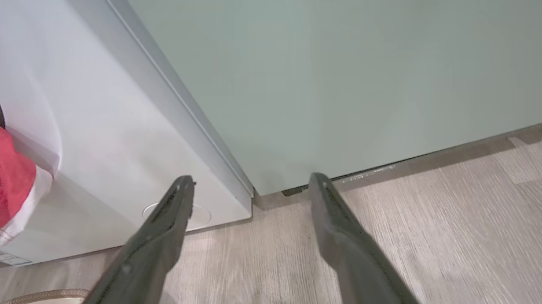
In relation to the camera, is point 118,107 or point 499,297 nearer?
point 118,107

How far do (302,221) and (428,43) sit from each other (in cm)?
33.4

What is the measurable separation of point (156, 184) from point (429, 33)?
1.214 feet

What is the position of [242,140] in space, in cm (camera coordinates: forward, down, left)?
(34.5, -1.4, 3.5)

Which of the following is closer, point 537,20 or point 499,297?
point 537,20

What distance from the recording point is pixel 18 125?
11.98 inches

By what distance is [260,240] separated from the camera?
1.649 feet

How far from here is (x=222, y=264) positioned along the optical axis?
19.59 inches

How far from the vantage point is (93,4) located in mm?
208

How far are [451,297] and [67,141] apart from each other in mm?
511

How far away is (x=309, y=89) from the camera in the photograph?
29.6 cm

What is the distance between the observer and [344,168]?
1.379 feet

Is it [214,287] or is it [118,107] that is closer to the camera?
[118,107]

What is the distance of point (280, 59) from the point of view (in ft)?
0.868

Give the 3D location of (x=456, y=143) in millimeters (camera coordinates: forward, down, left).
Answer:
(405, -13, -254)

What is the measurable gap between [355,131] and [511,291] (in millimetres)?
275

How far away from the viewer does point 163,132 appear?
31.3 centimetres

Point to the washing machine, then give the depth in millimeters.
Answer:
(110, 102), 272 millimeters
